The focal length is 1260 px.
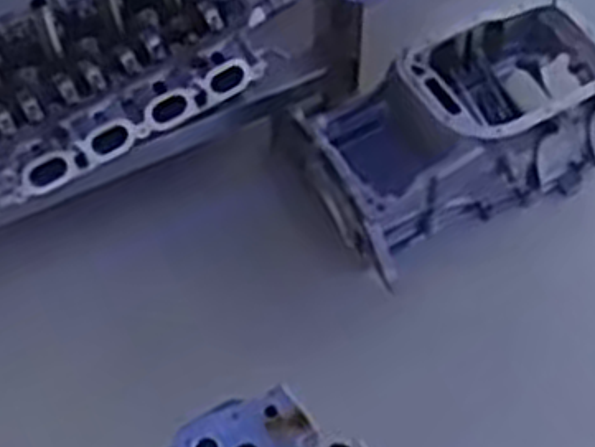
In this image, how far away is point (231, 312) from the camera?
1.97 meters

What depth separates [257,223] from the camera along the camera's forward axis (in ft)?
6.35

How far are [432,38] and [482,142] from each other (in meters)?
0.17

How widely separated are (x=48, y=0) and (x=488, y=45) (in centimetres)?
59.1

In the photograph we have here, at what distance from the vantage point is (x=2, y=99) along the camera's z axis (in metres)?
1.53

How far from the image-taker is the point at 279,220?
1926 mm

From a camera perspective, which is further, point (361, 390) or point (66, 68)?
point (361, 390)

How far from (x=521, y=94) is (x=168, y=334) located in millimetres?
669

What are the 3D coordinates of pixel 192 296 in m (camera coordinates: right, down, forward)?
(-0.163, 0.112, 1.967)

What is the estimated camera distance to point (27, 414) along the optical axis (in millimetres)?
1955

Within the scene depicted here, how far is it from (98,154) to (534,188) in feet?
1.93

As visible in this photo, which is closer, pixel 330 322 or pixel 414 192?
pixel 414 192

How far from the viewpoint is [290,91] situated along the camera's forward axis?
5.682 feet

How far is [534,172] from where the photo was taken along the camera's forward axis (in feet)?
5.54

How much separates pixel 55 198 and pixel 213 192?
1.365 feet

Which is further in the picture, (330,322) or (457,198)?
(330,322)

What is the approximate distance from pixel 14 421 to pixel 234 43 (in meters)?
0.72

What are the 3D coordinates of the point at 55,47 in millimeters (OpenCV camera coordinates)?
(-297, -216, 1566)

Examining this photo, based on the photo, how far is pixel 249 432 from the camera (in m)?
0.64

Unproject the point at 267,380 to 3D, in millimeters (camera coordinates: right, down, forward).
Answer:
(-46, 246, 1990)

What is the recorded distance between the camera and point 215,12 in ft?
5.26
